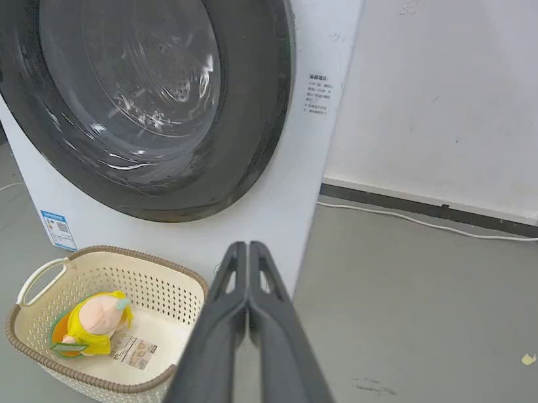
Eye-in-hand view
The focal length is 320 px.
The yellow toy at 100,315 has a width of 9.9 cm.
